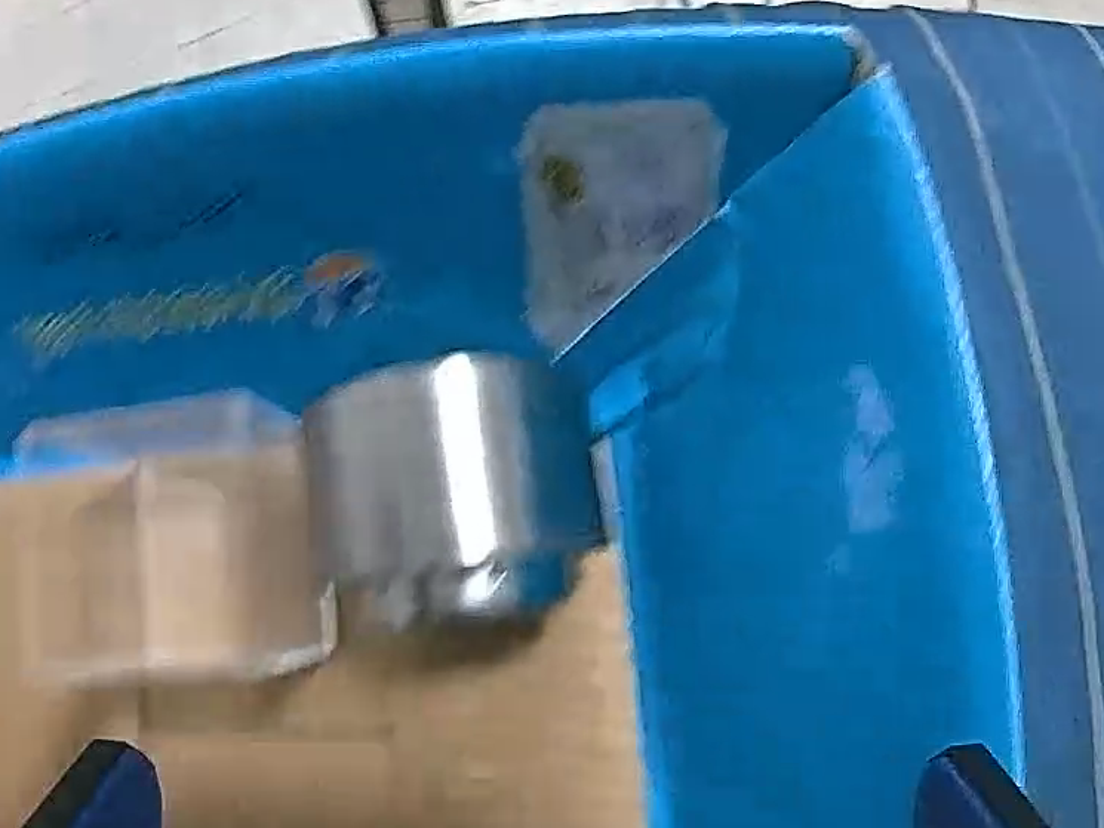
Find the true width of the shiny metal cup at 454,495. Give it in cm. 6.3 cm
